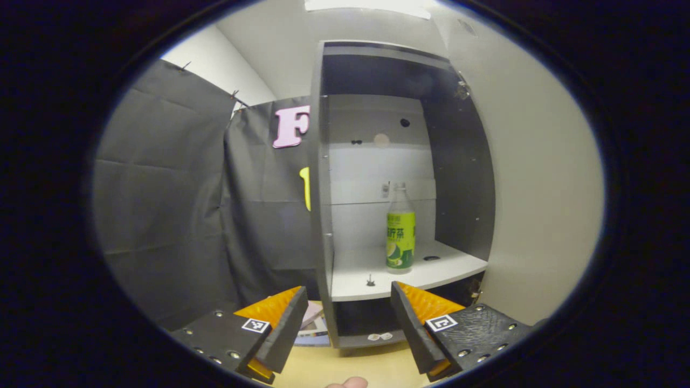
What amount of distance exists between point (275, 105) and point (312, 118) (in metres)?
1.01

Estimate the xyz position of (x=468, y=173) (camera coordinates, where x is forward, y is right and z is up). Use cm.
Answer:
(37.7, 33.7, 7.1)

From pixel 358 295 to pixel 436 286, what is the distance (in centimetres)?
17.0

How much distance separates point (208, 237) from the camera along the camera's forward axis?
2.143ft

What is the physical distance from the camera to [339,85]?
0.49 m

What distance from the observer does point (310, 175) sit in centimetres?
24.4

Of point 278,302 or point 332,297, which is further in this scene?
point 332,297

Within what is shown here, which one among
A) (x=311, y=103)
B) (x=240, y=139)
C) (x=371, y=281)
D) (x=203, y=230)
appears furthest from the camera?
(x=240, y=139)

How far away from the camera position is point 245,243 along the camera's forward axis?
79.8cm

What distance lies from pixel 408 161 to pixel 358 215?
0.913ft

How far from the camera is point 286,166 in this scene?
35.41 inches

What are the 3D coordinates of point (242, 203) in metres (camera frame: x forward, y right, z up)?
(0.824, -0.555, -0.045)

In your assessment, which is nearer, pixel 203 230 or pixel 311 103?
pixel 311 103

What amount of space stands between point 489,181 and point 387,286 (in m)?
0.35

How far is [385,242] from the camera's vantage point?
1.861 ft

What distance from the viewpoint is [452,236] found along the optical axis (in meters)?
0.46

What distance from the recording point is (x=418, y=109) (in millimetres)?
574

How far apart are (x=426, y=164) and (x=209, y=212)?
1.03 m

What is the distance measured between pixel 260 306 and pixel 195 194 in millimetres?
861

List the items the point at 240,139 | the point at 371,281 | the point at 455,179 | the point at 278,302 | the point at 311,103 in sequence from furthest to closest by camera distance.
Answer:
the point at 240,139, the point at 455,179, the point at 371,281, the point at 311,103, the point at 278,302

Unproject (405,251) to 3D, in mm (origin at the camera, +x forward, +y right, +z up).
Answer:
(335, 131, -134)

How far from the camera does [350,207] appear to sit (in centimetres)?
56.3

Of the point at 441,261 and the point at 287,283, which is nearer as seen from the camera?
the point at 441,261
